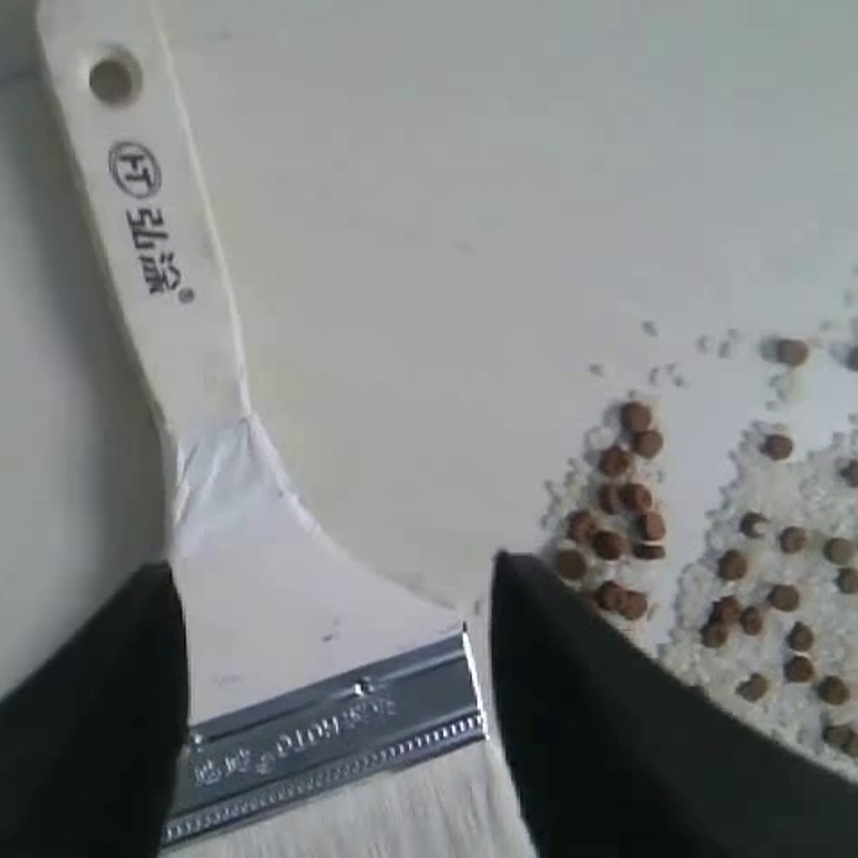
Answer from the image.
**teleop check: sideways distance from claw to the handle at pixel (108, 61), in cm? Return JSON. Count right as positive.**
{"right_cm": -4.7}

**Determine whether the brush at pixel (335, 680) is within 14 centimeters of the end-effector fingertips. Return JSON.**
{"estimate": true}

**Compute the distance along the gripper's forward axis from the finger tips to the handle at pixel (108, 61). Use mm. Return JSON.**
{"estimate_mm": 92}

